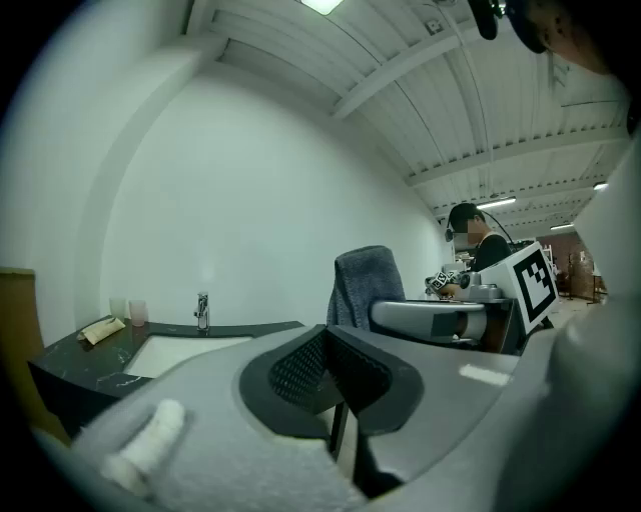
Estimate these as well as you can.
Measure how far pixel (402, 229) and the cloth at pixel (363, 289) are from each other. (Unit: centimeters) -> 207.0
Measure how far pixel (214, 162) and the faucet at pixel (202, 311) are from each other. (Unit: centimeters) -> 75.3
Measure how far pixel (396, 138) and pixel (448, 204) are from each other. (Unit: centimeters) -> 263.0
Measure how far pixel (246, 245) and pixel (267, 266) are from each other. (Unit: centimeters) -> 15.7
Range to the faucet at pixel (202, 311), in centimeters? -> 51.1
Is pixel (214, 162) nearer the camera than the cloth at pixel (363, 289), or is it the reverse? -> cloth at pixel (363, 289)
